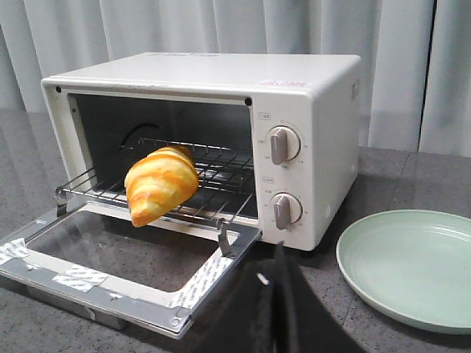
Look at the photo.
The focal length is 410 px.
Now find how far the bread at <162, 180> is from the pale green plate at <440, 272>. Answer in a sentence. Measured in 3D, the distance from the pale green plate at <440, 272> to the bread at <162, 180> is 314 millimeters.
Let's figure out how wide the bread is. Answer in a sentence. The bread measures 83 millimeters across.
